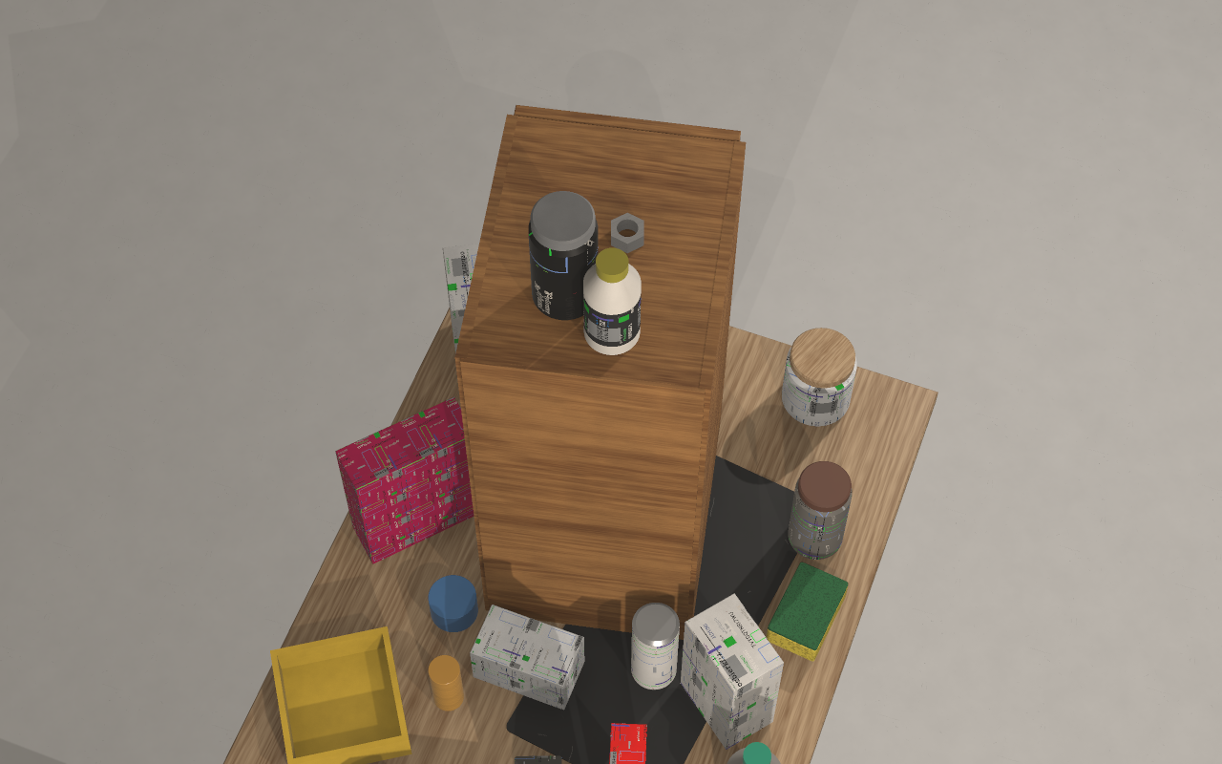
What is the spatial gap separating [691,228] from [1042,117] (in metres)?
1.968

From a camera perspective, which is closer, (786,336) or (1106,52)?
(786,336)

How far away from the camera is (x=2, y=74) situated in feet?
12.934

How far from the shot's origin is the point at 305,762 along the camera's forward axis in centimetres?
237.0

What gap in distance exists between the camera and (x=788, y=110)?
3.900 m

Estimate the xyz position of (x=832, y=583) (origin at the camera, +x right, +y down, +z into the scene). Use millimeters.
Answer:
(260, 237, 2488)

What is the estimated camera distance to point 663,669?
2.409m

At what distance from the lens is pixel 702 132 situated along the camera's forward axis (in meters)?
2.150

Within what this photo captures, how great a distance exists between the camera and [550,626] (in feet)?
7.943

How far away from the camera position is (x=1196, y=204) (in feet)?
12.443

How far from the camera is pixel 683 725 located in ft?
7.993

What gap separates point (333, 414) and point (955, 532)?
1.054 metres

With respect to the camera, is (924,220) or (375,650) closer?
(375,650)

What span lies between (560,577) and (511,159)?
0.517 m

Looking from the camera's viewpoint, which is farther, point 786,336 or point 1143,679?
point 786,336

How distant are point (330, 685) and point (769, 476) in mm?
590

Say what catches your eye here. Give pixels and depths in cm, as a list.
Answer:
- cylinder (446,683): 237.9 cm
- nut (630,224): 208.2 cm

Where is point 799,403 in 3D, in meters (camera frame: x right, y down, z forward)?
(0.232, 0.026, 2.602)
